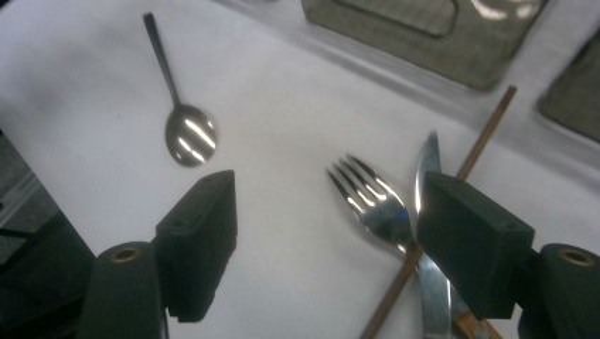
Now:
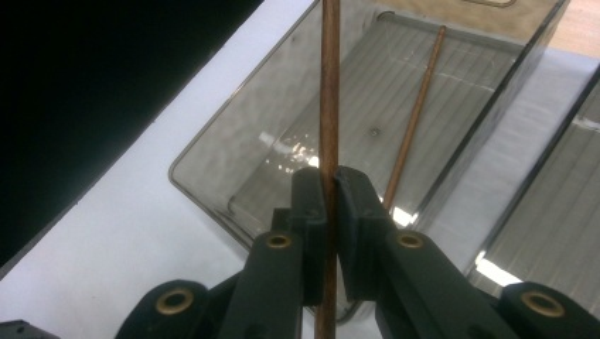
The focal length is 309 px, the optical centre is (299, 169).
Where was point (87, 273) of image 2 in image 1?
[44, 26]
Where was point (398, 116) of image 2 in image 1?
out of view
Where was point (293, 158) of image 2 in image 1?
out of view
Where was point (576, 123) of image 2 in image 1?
out of view
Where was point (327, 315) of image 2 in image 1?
on the gripper
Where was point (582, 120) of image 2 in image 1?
out of view
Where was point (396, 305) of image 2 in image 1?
on the gripper
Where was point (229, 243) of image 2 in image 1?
out of view
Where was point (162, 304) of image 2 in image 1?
on the gripper
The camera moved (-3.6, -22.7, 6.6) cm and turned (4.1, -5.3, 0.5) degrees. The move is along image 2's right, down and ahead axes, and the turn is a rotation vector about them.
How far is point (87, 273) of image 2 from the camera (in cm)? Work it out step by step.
In image 1: (44, 26)
Lens distortion: small
Without the rotation = (44, 26) rotated by (-4.1, 5.3, -0.5) degrees = (94, 62)
Shift in y = 62 - 273 = -211 px
Pixels from centre = 62 - 169 = -107 px
Depth = (focal length · move down - pixels from centre · move ahead) / shift = (309 · (-22.7) - (-107) · 6.6) / (-211) = (-7014.3 - (-706.2)) / (-211) = -6308.1 / (-211) = 29.9 cm
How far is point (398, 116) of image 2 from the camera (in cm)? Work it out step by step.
In image 1: out of view, so can't triangulate
Estimated depth ≈ 26.1 cm
